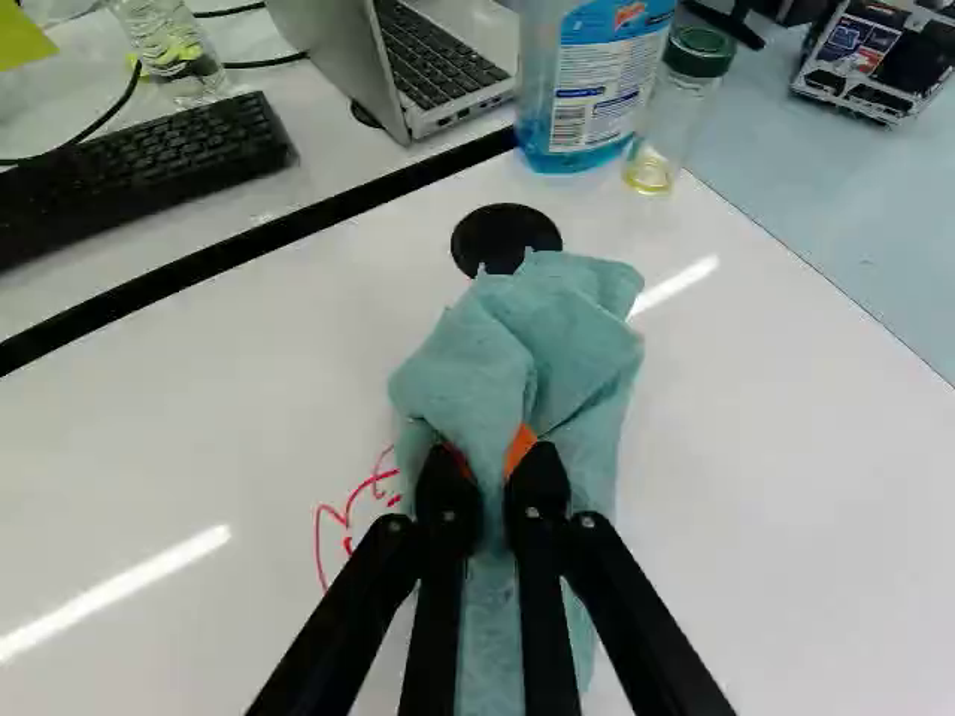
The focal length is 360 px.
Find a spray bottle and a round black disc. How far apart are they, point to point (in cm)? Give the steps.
Spray bottle: at (590, 88), depth ≈ 26.3 cm
Round black disc: at (506, 233), depth ≈ 29.5 cm
Gap across the image ≈ 11.4 cm
Depth gap = 29.5 - 26.3 = 3.2 cm
Total distance = √(gap across the image² + depth gap²) = √(11.4² + 3.2²) = 11.8 cm
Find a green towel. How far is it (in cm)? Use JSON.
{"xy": [523, 343], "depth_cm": 16.9}
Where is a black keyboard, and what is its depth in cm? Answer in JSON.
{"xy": [142, 170], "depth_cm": 28.6}
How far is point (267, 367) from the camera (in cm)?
24.5
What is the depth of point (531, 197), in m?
0.31
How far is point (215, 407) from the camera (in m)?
0.23
